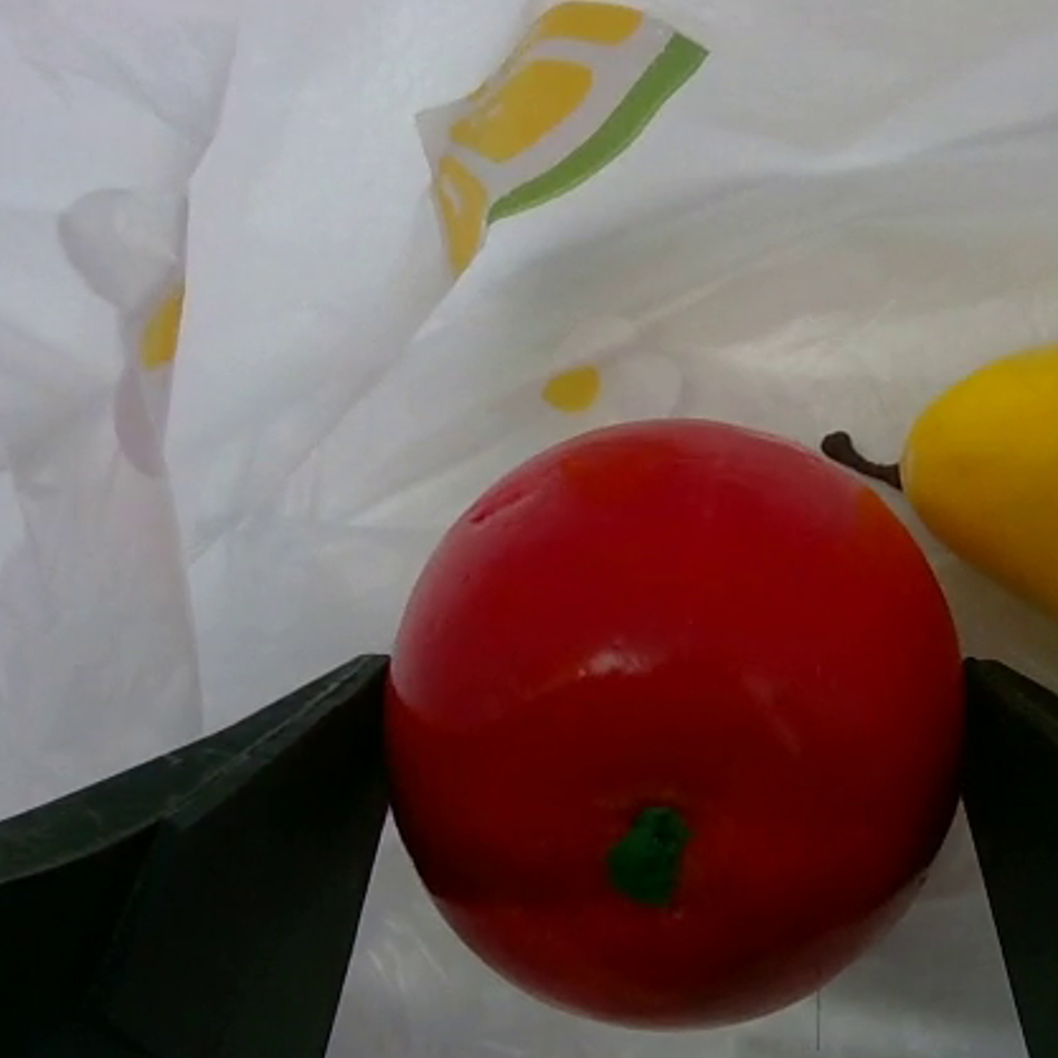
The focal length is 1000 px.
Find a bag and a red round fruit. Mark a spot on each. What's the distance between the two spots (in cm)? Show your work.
Bag: pixel (254, 242), depth: about 20.5 cm
Red round fruit: pixel (671, 698), depth: about 9.7 cm
Gap across the image: about 11.6 cm
Depth gap = 20.5 - 9.7 = 10.8 cm
Straight-line distance = sqrt(gap across the image^2 + depth gap^2) = sqrt(11.6^2 + 10.8^2) = 15.8 cm
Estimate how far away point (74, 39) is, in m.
0.233
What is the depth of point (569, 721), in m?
0.098
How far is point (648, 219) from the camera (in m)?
0.180
